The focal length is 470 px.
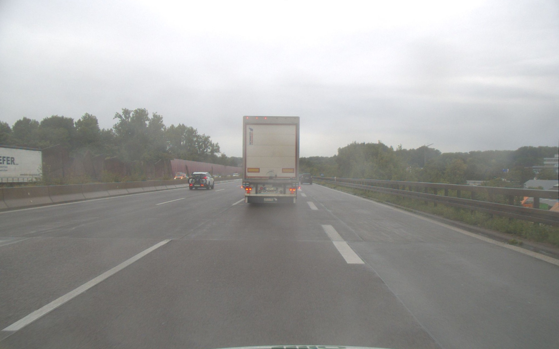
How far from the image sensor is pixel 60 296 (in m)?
5.83

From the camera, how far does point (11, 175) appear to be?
39.1m

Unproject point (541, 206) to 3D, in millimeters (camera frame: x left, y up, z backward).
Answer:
(-6468, -828, -11789)

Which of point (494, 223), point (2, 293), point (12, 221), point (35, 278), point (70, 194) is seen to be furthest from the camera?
point (70, 194)

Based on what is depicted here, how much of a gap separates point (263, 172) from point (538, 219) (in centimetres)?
1182

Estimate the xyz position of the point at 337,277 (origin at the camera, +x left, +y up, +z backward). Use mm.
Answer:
(-784, -1495, -6976)

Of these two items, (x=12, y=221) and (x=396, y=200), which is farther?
(x=396, y=200)

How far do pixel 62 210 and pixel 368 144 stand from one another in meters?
65.0

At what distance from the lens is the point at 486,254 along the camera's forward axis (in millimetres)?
8963

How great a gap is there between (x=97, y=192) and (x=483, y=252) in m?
23.2

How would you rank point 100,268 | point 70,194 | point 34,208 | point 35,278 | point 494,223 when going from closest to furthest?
point 35,278
point 100,268
point 494,223
point 34,208
point 70,194

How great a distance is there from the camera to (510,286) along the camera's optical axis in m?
6.47

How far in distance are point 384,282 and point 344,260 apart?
5.64 feet

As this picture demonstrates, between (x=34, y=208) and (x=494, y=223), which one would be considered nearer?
(x=494, y=223)

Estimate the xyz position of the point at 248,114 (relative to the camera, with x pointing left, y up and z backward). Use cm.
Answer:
(156, 236, -2044)

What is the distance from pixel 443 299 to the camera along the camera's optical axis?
5895 mm

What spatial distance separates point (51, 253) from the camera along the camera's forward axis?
885 cm

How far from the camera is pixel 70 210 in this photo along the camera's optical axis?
1837 centimetres

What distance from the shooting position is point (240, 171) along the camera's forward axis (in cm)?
2046

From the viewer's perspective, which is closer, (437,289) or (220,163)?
(437,289)

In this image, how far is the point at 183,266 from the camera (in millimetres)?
7633

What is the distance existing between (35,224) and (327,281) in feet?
34.1

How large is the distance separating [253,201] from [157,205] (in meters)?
4.80
